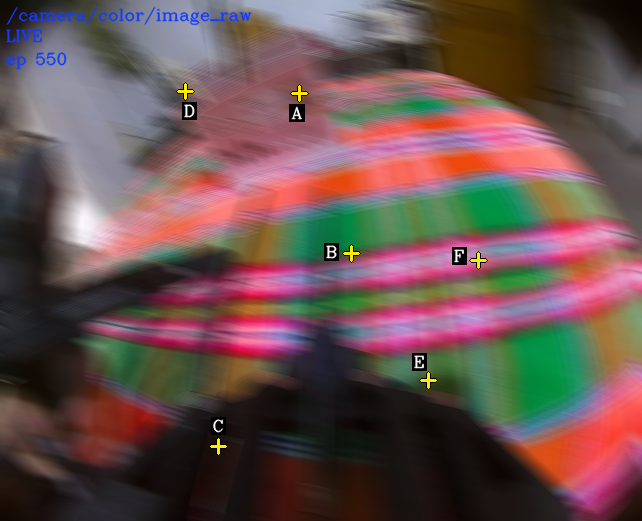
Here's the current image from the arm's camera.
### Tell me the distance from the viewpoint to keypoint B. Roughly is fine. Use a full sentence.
The z-distance from the camera to keypoint B is 154 mm.

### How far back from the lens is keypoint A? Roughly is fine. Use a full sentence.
The depth at keypoint A is 175 mm.

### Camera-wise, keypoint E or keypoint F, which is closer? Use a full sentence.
Out of keypoint E and keypoint F, closest to the camera is keypoint E.

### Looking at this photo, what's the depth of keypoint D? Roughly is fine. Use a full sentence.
Relative to the camera, keypoint D sits at a depth of 189 mm.

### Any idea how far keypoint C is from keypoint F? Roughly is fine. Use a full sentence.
As the crow flies, keypoint C to keypoint F is 149 mm.

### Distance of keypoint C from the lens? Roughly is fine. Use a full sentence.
The photo places keypoint C at a depth of 57 mm.

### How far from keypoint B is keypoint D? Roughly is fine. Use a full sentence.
From keypoint D to keypoint B it is 252 mm.

